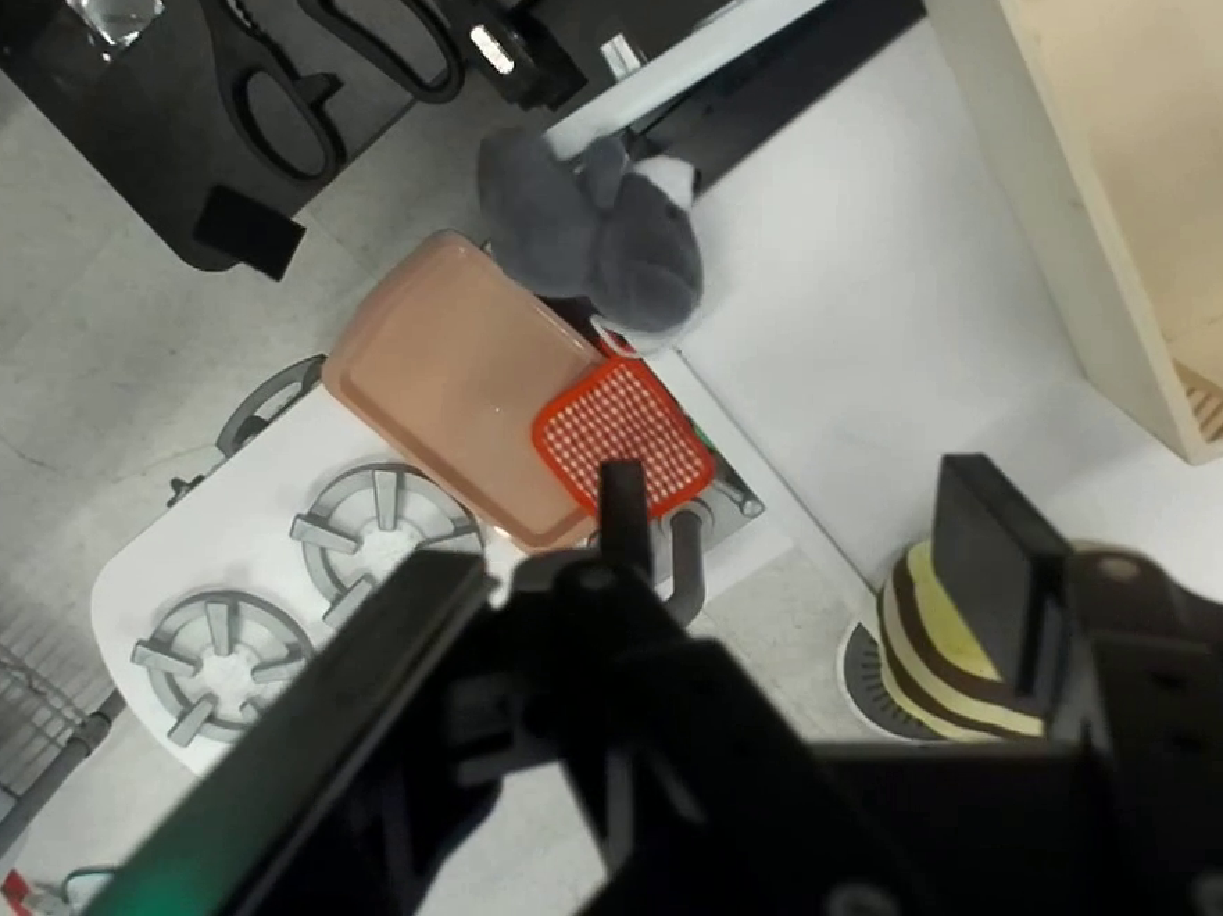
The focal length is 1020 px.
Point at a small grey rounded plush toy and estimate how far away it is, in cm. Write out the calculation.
Position in the image: (590, 231)
Endpoints: (583, 296), (599, 143)
Apparent span = √((599 − 583)² + (296 − 143)²) = 154 px
Physical span ≈ 3.8 cm
Depth = focal length × physical span ÷ apparent span = 1020 × 3.8 ÷ 154 = 25.2 cm
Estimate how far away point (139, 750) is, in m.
1.423
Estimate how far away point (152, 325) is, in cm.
120.5
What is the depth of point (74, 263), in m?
1.181
